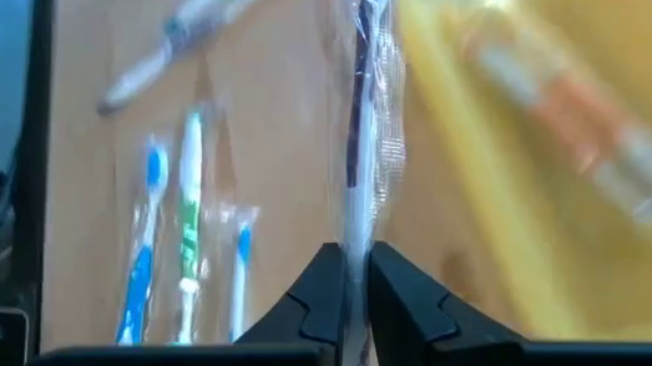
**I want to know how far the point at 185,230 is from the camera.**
24.7 cm

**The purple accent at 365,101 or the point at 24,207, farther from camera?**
the point at 24,207

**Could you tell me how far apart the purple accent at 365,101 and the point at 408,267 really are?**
4.0 cm

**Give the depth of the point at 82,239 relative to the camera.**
25.4 cm

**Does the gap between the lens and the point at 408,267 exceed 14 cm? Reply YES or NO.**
NO

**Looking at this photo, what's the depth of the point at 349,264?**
9.2 cm

